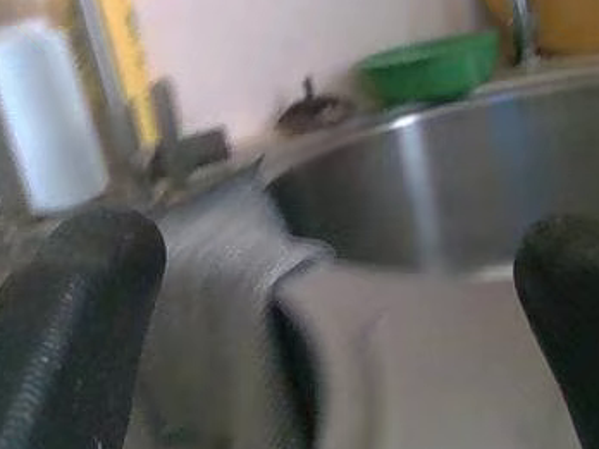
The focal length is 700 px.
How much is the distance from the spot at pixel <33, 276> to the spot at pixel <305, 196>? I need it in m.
0.456m.

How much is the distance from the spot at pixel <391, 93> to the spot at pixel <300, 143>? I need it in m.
0.111m.

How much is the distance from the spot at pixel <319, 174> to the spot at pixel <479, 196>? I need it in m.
0.156m.

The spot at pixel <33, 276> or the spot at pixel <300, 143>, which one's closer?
The spot at pixel <33, 276>.

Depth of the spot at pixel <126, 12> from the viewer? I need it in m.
0.521m.

